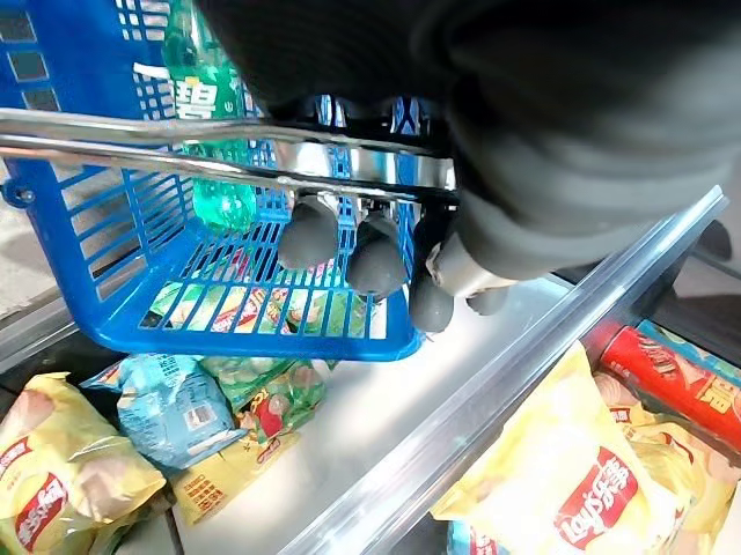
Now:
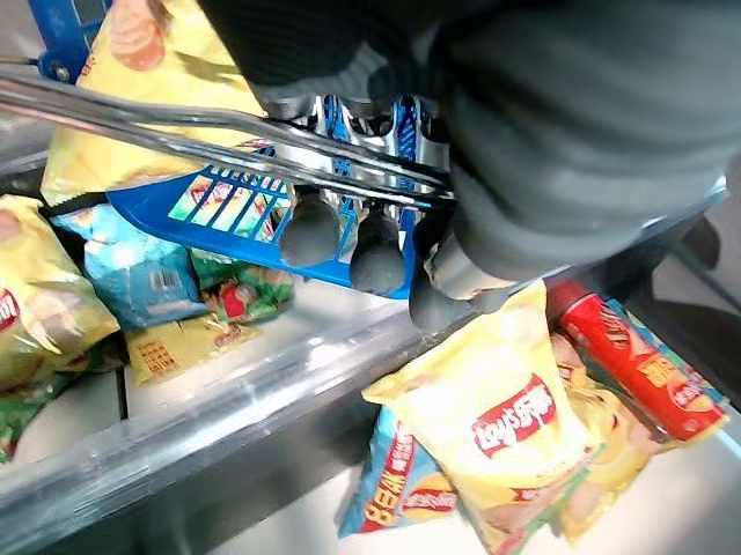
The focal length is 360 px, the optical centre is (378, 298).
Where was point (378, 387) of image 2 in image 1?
[446, 501]
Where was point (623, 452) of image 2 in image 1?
[708, 488]
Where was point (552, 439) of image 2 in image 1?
[642, 515]
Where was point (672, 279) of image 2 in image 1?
[692, 276]
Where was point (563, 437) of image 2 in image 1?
[652, 510]
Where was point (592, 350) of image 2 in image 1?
[642, 385]
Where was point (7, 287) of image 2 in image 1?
[50, 470]
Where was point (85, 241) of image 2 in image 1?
[116, 396]
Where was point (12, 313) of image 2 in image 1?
[59, 496]
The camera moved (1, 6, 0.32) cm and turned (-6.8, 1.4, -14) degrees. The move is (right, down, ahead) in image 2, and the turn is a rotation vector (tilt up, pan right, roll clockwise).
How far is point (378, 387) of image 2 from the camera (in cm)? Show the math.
Match in image 1: (446, 501)
Lens distortion: small
Corrected for the turn = (446, 501) rotated by (6.8, -1.4, 14) degrees = (390, 456)
Parallax in y = 456 - 387 = 69 px
Pixels from centre = 456 - 298 = 158 px
Depth = (focal length · move down - pixels from centre · move ahead) / parallax = (360 · 6 - 158 · 0.32) / 69 = (2160 - 50.56) / 69 = 2109.44 / 69 = 30.6 cm
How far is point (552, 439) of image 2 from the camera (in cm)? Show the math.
Match in image 1: (642, 515)
Lens distortion: small
Corrected for the turn = (642, 515) rotated by (6.8, -1.4, 14) degrees = (561, 508)
Parallax in y = 508 - 439 = 69 px
Pixels from centre = 508 - 298 = 210 px
Depth = (focal length · move down - pixels from centre · move ahead) / parallax = (360 · 6 - 210 · 0.32) / 69 = (2160 - 67.2) / 69 = 2092.8 / 69 = 30.3 cm
